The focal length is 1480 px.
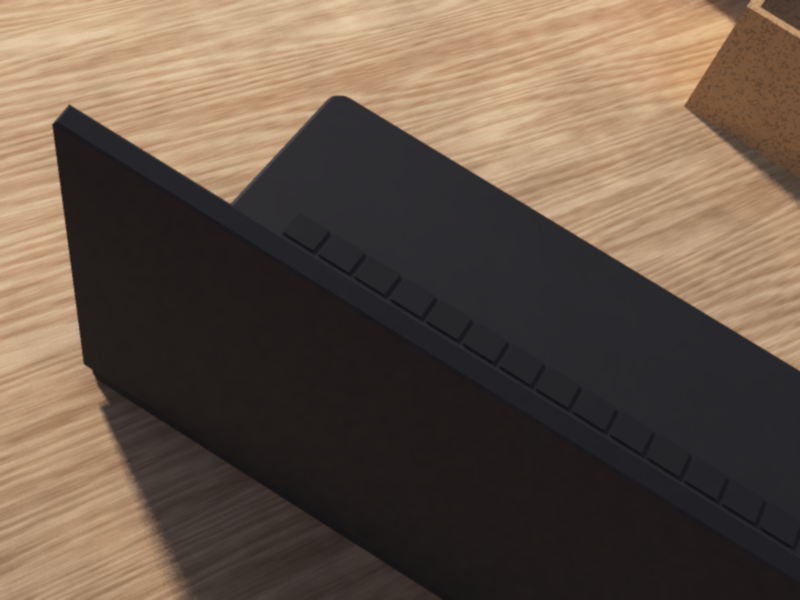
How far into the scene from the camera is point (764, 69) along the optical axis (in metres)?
0.80

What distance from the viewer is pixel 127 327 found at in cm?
52.7

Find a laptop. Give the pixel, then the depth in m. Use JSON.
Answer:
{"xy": [419, 400], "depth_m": 0.435}

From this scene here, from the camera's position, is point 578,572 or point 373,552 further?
point 373,552

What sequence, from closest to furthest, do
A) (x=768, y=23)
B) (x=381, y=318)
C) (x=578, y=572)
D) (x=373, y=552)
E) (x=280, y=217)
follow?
(x=381, y=318)
(x=578, y=572)
(x=373, y=552)
(x=280, y=217)
(x=768, y=23)

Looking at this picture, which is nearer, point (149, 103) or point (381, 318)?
point (381, 318)

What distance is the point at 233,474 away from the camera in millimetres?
594

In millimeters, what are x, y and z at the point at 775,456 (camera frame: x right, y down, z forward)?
(171, 71, 676)

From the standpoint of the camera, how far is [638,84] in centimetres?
83.8

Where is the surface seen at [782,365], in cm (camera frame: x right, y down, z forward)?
(18.4, 3.2, 71.4)

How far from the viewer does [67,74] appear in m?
0.70

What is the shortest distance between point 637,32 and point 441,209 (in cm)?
23.0

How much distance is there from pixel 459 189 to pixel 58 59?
0.20 metres

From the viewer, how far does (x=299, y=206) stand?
2.233 ft

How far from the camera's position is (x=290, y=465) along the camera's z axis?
1.821ft

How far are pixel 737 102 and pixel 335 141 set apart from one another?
0.802 feet

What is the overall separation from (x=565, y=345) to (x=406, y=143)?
0.13 m

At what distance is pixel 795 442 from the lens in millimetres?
685
